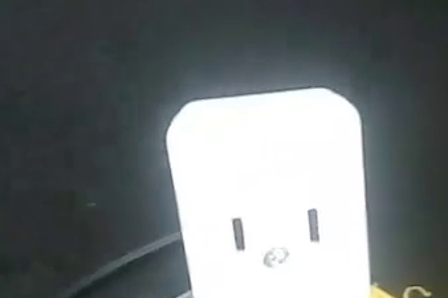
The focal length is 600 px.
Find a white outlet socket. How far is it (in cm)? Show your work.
Location: (272, 233)
Opposite edges: (184, 247), (366, 227)
Size in the image = sqrt((366 - 184)**2 + (247 - 227)**2) = 183 px
Real size ~ 3.4 cm
Distance = focal length * real size / size in the image = 600 * 3.4 / 183 = 11.1 cm
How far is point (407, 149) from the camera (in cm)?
18.2
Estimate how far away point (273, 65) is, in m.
0.179
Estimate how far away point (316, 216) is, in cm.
11.1
